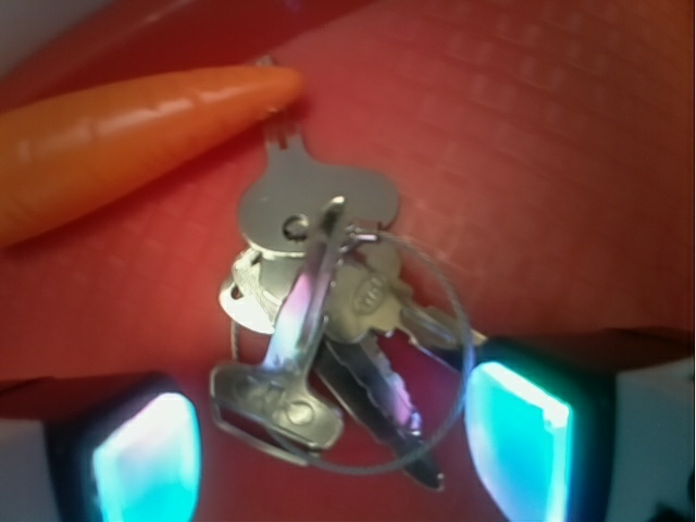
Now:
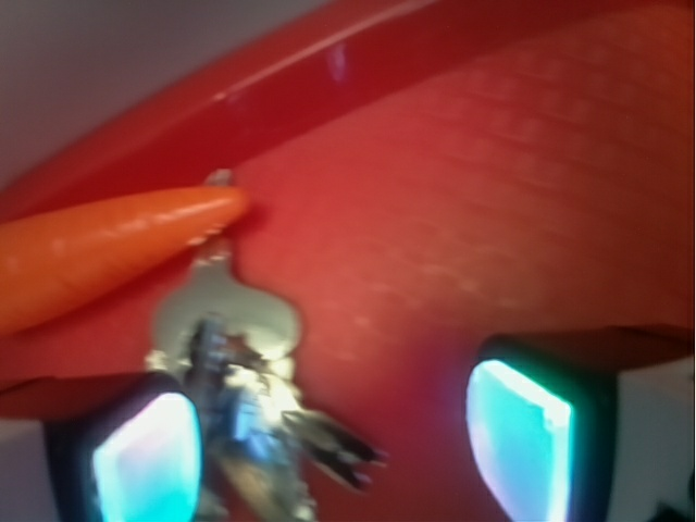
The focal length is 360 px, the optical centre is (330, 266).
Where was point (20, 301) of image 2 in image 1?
[32, 202]
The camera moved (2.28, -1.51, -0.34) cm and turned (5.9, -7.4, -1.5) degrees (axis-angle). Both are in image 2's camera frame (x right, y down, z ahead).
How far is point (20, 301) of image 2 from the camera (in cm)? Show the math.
Same point in image 1: (32, 202)
Lens distortion: too large to triangulate
Estimated depth ≈ 7.8 cm
